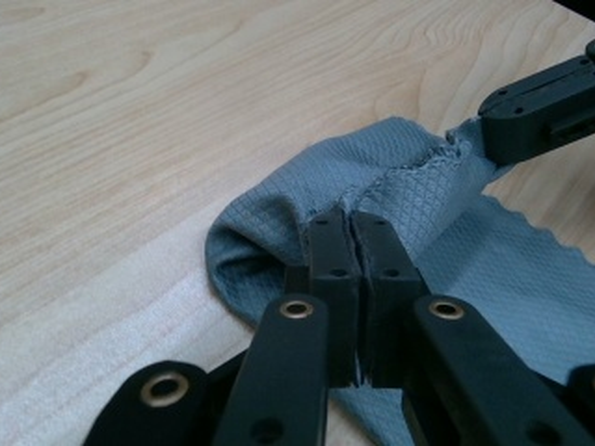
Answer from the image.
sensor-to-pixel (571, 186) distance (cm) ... 20
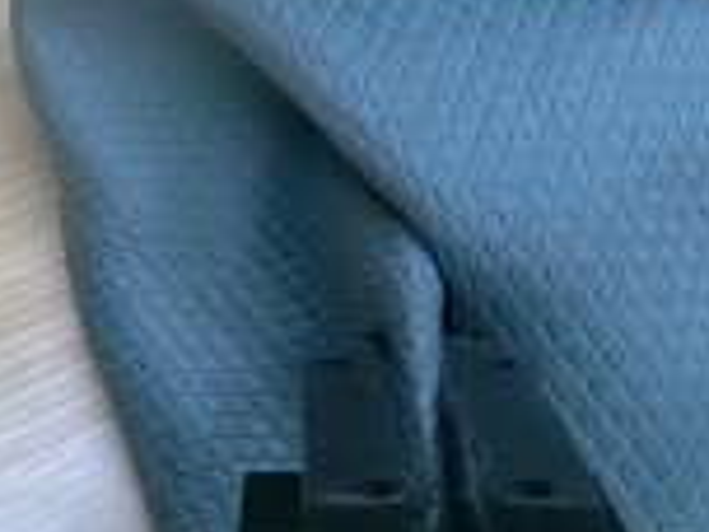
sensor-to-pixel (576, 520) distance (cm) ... 7
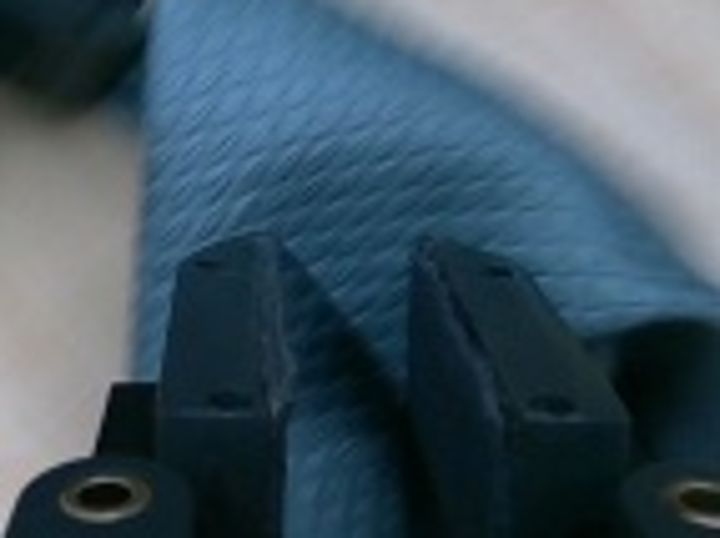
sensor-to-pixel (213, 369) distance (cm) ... 8
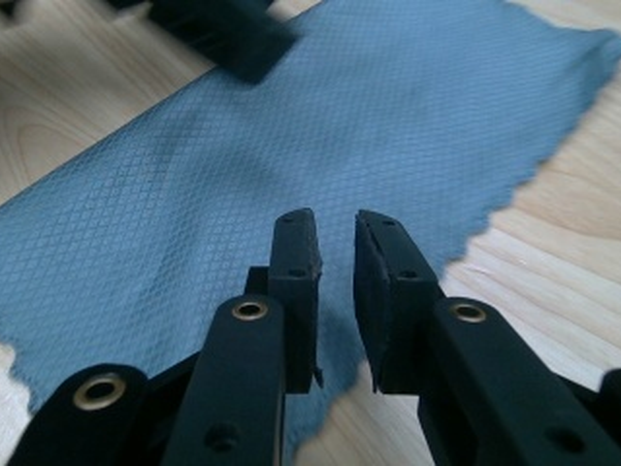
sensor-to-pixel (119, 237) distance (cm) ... 14
